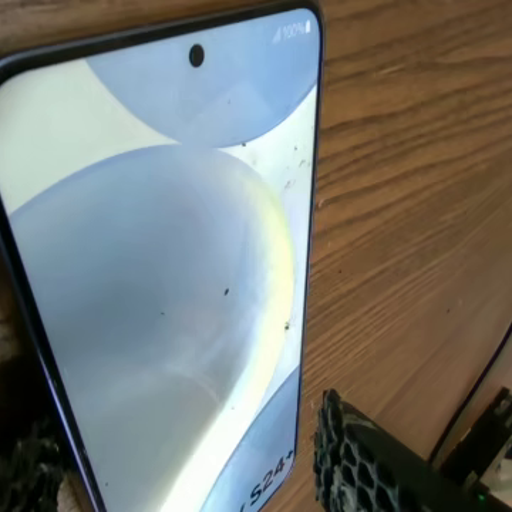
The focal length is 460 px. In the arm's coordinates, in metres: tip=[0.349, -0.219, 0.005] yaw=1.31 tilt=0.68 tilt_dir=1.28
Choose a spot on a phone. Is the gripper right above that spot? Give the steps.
Phone: at (131, 135)
Spot straight below the gripper: (167, 398)
Gap right in the image ≈ -0.005 m
Gap up in the image ≈ 0.058 m
Image right, in the arm's axes = (cos(yaw), sin(yaw)) = (cos(1.31), sin(1.31)) = (0.258, 0.966)
Image up, in the arm's axes = (-sin(yaw), cos(yaw)) = (-0.966, 0.258)
Move = gap right · image right + gap up · image up = -0.005 · (0.258, 0.966) + 0.058 · (-0.966, 0.258) = (-0.057, 0.010) m
Goal = tip + move = (0.349, -0.219) + (-0.057, 0.010) = (0.292, -0.209) m
Length of the move = √((-0.057)² + 0.010²) = 0.058 m
Lined up (within 0.02 m)? 0.058 ≥ 0.02, so no
